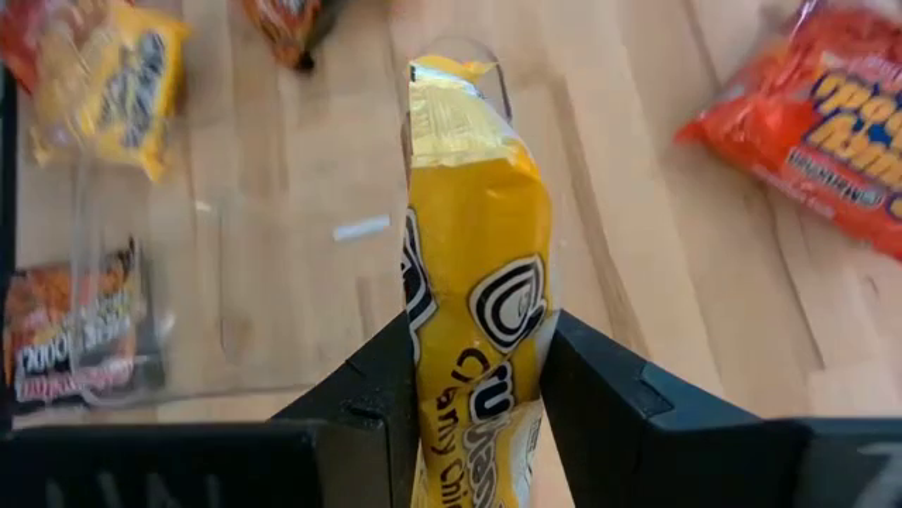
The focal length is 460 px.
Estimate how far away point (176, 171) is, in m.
0.385
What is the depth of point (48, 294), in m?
0.351
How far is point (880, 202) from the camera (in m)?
0.241
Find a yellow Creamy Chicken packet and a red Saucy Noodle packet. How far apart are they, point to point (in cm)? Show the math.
Yellow Creamy Chicken packet: at (477, 234), depth ≈ 7.1 cm
Red Saucy Noodle packet: at (799, 122), depth ≈ 25.6 cm
Difference in the image plane ≈ 20.7 cm
Depth difference = 25.6 - 7.1 = 18.5 cm
Straight-line distance = √(difference in the image plane² + depth difference²) = √(20.7² + 18.5²) = 27.8 cm
